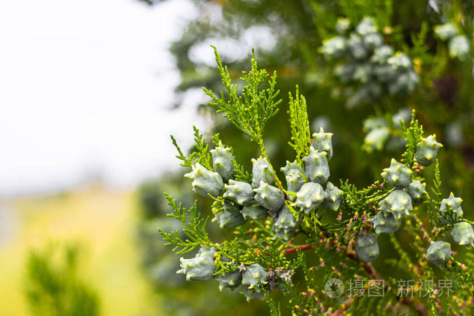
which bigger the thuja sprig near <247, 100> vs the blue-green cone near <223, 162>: The thuja sprig
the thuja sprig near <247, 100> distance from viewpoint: 232 millimetres
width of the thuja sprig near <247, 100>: 28 millimetres
